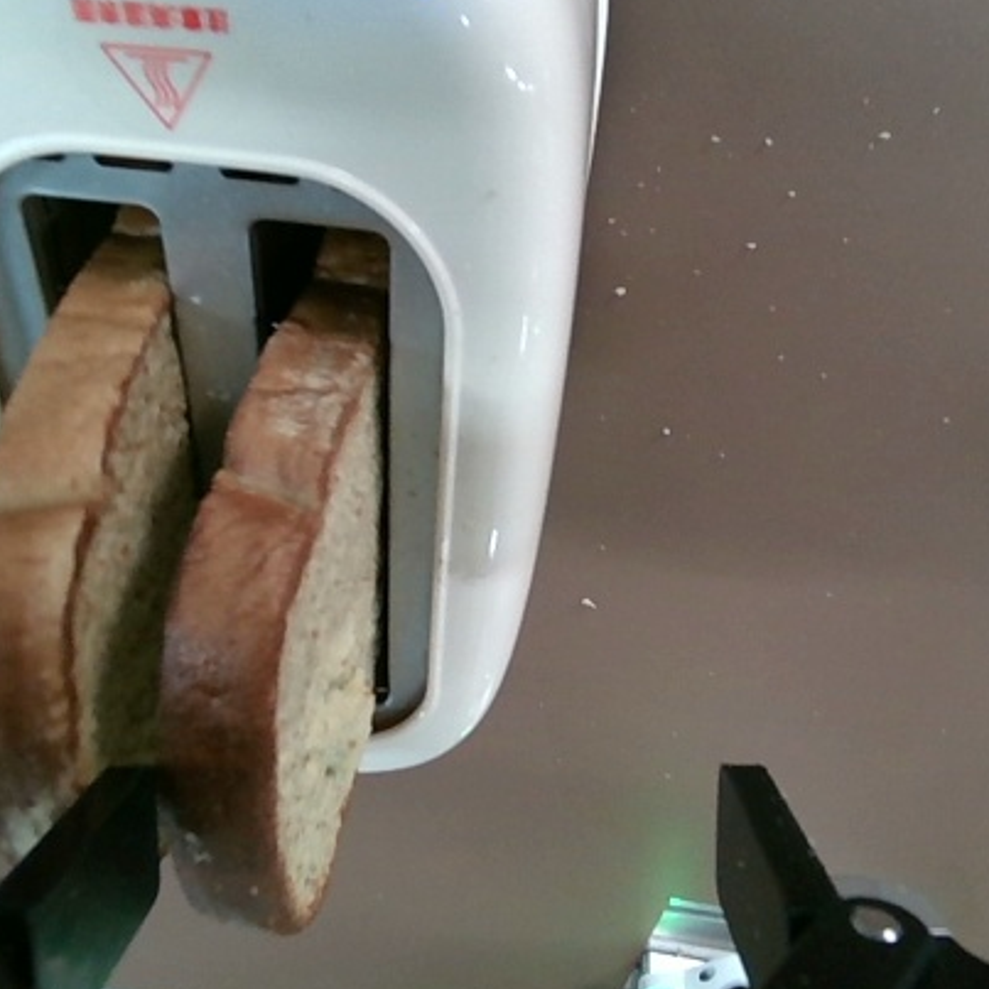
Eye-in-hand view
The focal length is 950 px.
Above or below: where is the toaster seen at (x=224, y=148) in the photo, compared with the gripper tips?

Above.

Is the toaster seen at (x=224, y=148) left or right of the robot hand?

Left.

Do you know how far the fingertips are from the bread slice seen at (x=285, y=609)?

~4.6 centimetres.

